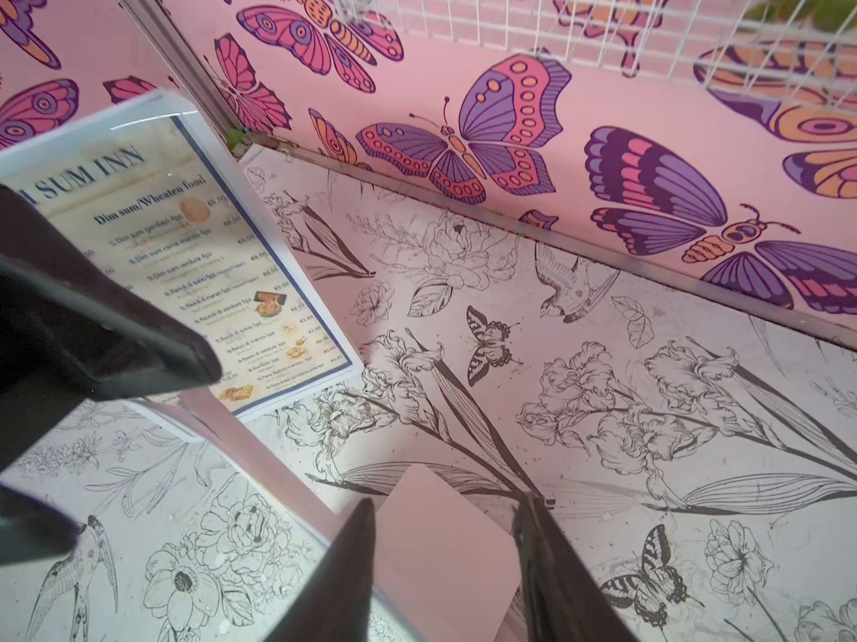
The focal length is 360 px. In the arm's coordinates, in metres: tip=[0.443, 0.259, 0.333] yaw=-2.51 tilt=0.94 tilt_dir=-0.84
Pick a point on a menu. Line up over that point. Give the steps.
Menu: at (140, 201)
Where the gripper would land: (488, 514)
Offset right in the picture ≈ -0.238 m
Offset up in the picture ≈ 0.191 m
Picture right, in the arm's axes = (cos(yaw), sin(yaw)) = (cos(-2.51), sin(-2.51)) = (-0.807, -0.590)
Picture up, in the arm's axes = (-sin(yaw), cos(yaw)) = (0.590, -0.807)
Move = offset right * picture right + offset up * picture up = -0.238 * (-0.807, -0.590) + 0.191 * (0.590, -0.807) = (0.305, -0.014) m
Goal = tip + move = (0.443, 0.259) + (0.305, -0.014) = (0.748, 0.245) m
Distance to move = sqrt(0.305^2 + (-0.014)^2) = 0.305 m
Lined up before moving (within 0.02 m)? 0.305 >= 0.02, so no
